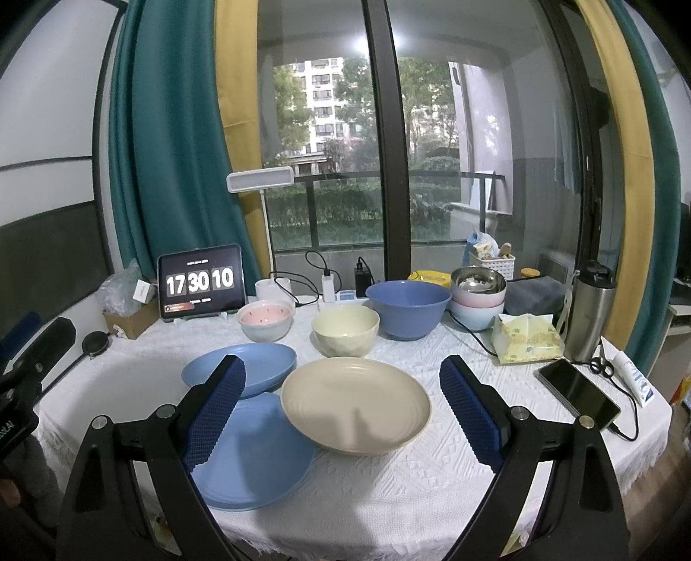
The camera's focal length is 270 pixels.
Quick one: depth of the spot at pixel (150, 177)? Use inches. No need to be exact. 22in.
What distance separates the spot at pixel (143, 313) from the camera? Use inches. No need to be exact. The camera is 21in from the spot at pixel (143, 313).
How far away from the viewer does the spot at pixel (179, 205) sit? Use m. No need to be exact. Looks like 0.61m.
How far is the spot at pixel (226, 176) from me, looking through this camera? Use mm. Estimated at 556mm.
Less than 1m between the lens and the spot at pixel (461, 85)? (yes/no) yes
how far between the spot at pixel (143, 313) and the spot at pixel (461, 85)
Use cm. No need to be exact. It comes to 111cm.
